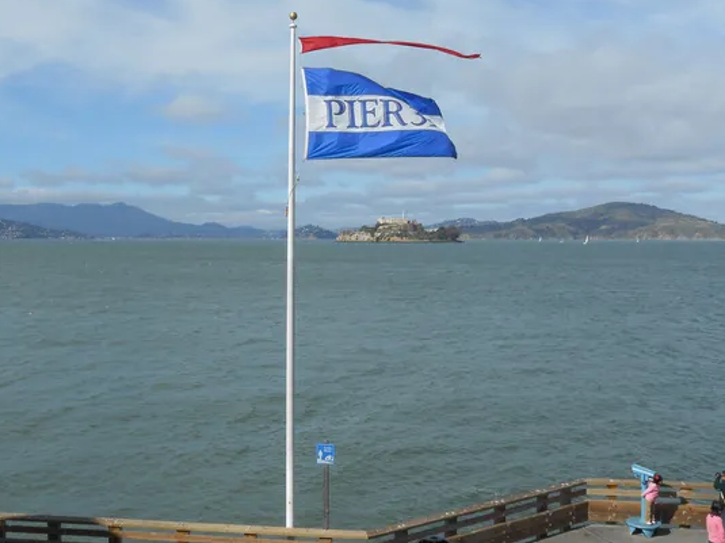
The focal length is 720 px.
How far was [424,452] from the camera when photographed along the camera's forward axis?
30.5 meters

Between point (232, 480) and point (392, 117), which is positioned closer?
point (392, 117)

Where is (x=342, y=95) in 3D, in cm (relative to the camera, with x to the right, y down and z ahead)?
(-40, -350, 1423)

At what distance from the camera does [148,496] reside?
25.9m

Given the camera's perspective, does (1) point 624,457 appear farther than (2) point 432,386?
No

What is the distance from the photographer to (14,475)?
91.8 ft

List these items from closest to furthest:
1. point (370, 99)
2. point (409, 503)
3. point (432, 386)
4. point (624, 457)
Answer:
point (370, 99) < point (409, 503) < point (624, 457) < point (432, 386)

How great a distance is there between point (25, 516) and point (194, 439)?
18.7 metres

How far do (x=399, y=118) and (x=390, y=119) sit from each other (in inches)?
6.7

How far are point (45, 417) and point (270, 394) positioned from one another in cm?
1179

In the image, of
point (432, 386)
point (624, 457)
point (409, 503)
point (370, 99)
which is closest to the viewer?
point (370, 99)

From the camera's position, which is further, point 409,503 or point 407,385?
point 407,385

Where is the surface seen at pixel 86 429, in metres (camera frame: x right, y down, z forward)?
(-13.03, 7.47, 33.87)

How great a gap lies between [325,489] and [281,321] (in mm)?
59956

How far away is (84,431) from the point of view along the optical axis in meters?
33.6

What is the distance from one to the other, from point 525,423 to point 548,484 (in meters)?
8.38

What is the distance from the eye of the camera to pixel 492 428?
34479mm

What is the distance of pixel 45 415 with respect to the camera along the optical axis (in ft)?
120

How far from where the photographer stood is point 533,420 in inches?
1423

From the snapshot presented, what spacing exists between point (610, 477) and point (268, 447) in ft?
46.6

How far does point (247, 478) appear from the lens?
90.5 feet

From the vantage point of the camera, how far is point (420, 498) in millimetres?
25552

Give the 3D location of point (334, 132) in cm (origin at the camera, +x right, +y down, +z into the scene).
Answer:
(-56, -273, 1402)
